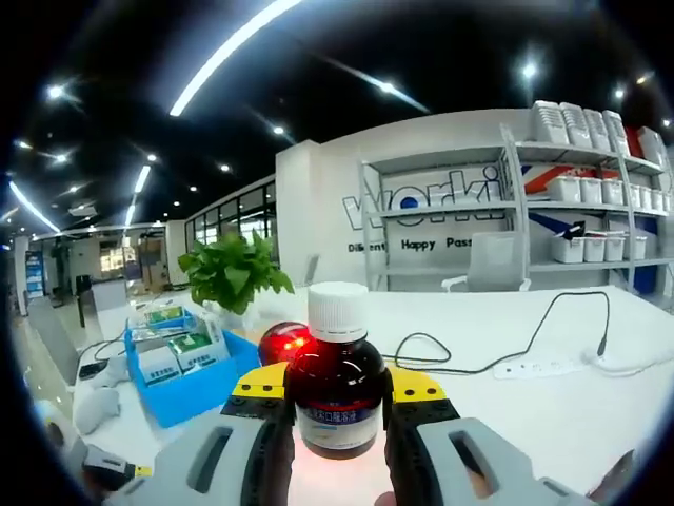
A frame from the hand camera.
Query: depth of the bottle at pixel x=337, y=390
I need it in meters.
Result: 0.080 m.
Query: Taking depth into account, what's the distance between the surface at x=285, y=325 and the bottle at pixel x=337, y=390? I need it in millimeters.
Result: approx 218 mm
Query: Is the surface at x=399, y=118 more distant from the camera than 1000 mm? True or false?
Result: True
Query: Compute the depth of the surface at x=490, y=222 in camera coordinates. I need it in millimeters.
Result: 2044 mm or so.
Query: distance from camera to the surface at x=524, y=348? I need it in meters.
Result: That's 0.325 m.
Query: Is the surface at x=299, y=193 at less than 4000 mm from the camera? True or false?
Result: True
